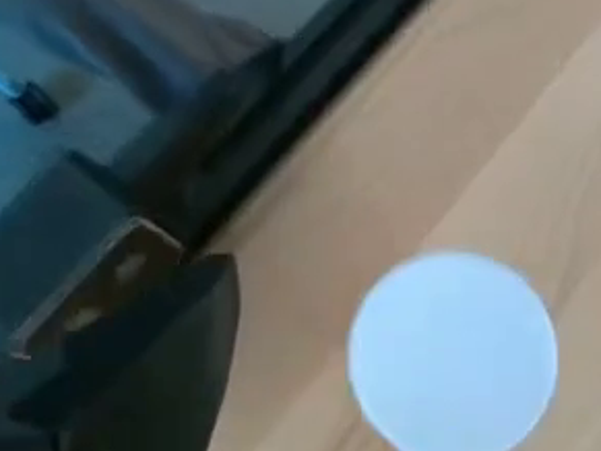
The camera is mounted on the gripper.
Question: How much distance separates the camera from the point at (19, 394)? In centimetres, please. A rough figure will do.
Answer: 7

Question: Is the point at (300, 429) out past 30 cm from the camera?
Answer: No

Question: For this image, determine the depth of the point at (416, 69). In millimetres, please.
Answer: 226

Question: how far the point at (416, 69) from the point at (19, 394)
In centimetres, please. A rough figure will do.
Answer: 18

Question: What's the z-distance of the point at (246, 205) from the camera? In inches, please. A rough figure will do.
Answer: 9

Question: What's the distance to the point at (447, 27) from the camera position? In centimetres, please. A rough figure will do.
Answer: 23

